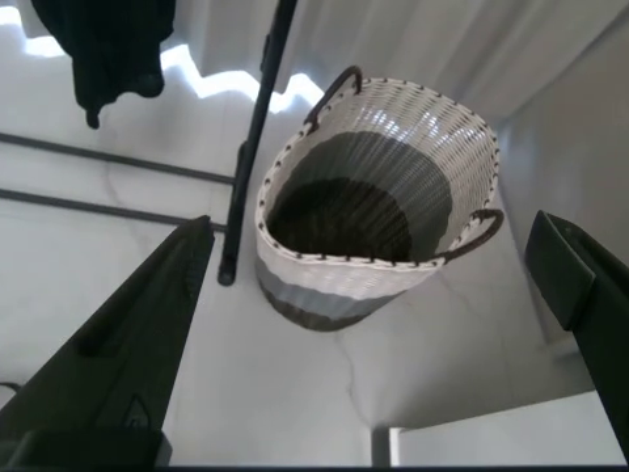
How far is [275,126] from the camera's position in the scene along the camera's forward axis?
1225 mm

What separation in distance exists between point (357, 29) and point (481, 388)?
102.9 centimetres

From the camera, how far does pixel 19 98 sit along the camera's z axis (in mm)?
1031

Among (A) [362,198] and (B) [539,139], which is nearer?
(A) [362,198]

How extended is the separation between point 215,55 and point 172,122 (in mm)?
252

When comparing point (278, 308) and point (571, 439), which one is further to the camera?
point (278, 308)

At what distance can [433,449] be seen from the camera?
71.6 centimetres

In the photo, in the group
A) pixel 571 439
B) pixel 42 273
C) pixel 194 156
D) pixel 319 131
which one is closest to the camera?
pixel 571 439

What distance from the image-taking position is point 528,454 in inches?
20.62

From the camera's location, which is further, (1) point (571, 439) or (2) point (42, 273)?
(2) point (42, 273)

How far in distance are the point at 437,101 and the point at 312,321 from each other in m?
0.504

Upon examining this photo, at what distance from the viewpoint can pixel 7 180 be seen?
93.6 centimetres

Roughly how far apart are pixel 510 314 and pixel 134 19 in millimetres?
1114

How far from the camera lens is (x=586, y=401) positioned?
459 mm

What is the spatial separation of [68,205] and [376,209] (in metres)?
0.689

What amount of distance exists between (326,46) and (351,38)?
0.079 metres

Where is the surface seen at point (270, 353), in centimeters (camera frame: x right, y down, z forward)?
(-9.4, 25.5, 93.2)

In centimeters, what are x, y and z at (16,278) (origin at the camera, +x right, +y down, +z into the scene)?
(-58.0, 8.3, 85.5)

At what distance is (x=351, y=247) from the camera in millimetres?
1076

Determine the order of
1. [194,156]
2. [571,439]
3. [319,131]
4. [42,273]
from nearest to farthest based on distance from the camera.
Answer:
[571,439] < [319,131] < [42,273] < [194,156]

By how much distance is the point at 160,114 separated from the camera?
1129 millimetres

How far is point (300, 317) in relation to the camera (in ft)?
2.905

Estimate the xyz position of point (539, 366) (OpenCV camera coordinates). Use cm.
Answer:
(61.3, 35.6, 111.8)
